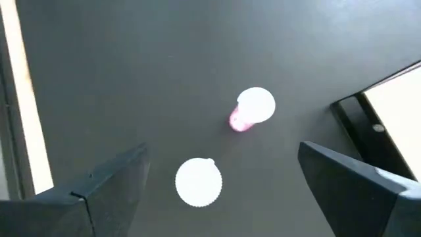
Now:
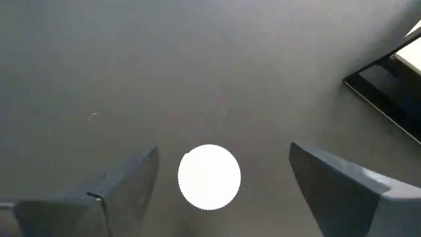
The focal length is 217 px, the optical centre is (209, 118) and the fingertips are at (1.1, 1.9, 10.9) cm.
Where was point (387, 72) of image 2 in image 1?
[359, 104]
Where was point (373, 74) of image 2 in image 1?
[349, 104]
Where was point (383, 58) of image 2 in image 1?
[358, 92]
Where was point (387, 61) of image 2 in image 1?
[359, 96]
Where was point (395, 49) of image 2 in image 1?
[366, 88]
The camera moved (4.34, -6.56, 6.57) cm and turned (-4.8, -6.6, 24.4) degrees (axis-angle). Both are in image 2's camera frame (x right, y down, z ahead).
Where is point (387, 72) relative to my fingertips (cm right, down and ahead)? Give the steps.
In image 1: (359, 104)
Lens distortion: small
Without the rotation = (359, 104) rotated by (4.8, 6.6, -24.4) degrees = (376, 10)
Shift in y = 10 - 72 = -62 px
Pixels from centre = 10 - 118 = -108 px
Depth = (focal length × move down - pixels from centre × move ahead) / shift = (217 × (-6.56) - (-108) × 6.57) / (-62) = (-1423.52 - (-709.56)) / (-62) = -713.96 / (-62) = 11.5 cm
Right of the camera ≈ 9.6 cm
Down from the camera ≈ -2.5 cm
From the fingertips = (right, down, depth) - fingertips = (9.6, -2.5, 11.5) - (1.1, 1.9, 10.9) = (8.5, -4.4, 0.6) cm
Between the fingers? no
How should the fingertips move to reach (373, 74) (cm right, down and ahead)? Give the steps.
In image 1: (349, 104)
Lens distortion: small
Without the rotation = (349, 104) rotated by (4.8, 6.6, -24.4) degrees = (365, 16)
Shift in y = 16 - 74 = -58 px
Pixels from centre = 16 - 118 = -102 px
Depth = (focal length × move down - pixels from centre × move ahead) / shift = (217 × (-6.56) - (-102) × 6.57) / (-58) = (-1423.52 - (-670.14)) / (-58) = -753.38 / (-58) = 13.0 cm
Right of the camera ≈ 10.1 cm
Down from the camera ≈ -2.7 cm
From the fingertips = (right, down, depth) - fingertips = (10.1, -2.7, 13.0) - (1.1, 1.9, 10.9) = (9.0, -4.6, 2.1) cm
Between the fingers? no
